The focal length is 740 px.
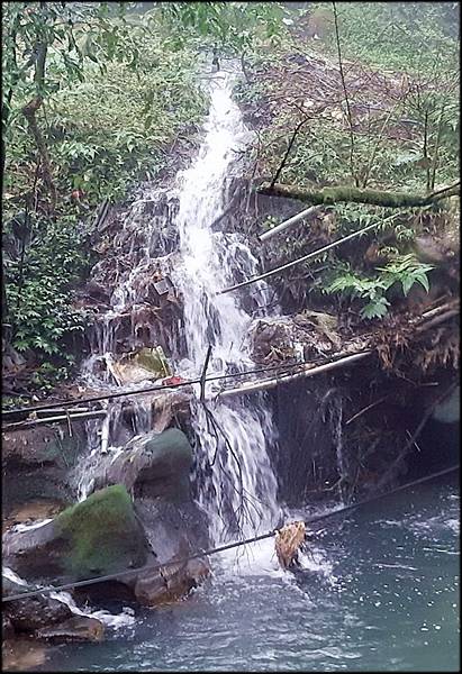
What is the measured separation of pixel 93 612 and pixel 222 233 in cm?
336

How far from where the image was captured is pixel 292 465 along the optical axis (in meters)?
4.65

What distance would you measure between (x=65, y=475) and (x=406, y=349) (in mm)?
2202

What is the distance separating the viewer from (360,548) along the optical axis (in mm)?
3244

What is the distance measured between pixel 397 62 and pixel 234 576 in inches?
123

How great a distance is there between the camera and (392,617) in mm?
2314

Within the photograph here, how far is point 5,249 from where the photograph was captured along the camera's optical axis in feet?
15.6

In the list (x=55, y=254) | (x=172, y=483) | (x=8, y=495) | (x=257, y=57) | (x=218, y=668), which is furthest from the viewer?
(x=257, y=57)

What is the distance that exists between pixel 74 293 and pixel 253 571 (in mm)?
2611

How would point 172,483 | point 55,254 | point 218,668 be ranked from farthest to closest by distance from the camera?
point 55,254 > point 172,483 > point 218,668

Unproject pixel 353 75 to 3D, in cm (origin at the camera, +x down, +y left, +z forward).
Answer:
(-195, -91, 554)

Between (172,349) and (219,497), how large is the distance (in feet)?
4.08

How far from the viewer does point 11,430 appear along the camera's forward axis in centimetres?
394

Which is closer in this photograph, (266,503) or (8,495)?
(8,495)

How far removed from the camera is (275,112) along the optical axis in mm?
6781

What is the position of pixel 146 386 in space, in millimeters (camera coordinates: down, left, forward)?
(321, 541, 4762)

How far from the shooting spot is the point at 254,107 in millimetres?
7176

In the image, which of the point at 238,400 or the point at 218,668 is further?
the point at 238,400

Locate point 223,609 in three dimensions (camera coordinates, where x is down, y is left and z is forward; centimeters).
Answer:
(126, 4, 342)

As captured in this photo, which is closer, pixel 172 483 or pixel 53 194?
pixel 172 483

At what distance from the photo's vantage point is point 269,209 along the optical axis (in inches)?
203

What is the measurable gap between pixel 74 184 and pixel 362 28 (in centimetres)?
336

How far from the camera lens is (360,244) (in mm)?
4688
